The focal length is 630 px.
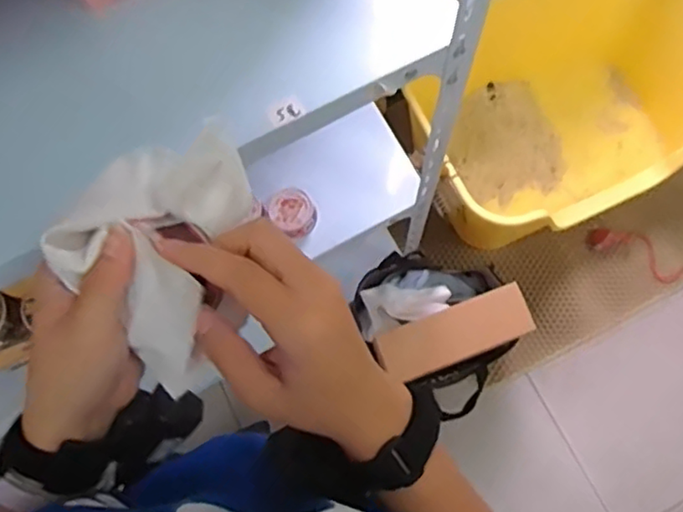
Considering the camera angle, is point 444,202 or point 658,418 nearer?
point 444,202

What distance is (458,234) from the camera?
4.413 feet

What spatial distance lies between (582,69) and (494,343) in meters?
0.81

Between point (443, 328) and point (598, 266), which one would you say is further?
point (598, 266)

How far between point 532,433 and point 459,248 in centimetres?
42.7

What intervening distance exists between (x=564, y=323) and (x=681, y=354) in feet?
0.86

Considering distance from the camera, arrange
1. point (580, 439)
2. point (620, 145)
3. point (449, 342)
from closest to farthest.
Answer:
point (449, 342), point (580, 439), point (620, 145)

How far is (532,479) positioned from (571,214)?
1.857ft

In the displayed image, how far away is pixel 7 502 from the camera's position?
1.147ft

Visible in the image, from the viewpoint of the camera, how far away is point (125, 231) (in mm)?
320

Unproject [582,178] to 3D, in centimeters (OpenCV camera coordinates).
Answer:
(58.1, -18.7, 148.9)

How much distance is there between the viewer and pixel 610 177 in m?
1.44

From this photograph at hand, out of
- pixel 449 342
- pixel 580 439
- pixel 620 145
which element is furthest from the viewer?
pixel 620 145

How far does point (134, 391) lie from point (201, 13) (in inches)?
14.68

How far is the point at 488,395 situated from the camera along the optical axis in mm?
1347

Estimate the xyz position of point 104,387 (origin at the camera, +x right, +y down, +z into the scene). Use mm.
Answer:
(-123, 68, 336)

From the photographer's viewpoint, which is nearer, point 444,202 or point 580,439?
point 444,202

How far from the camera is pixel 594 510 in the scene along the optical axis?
126.6 centimetres

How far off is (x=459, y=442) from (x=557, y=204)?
22.68 inches

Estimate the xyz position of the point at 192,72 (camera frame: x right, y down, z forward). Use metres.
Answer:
(-0.144, -0.178, 0.622)

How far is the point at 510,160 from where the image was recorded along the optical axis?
1.42 m

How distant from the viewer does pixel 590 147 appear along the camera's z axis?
4.869ft

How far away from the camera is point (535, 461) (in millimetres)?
1328
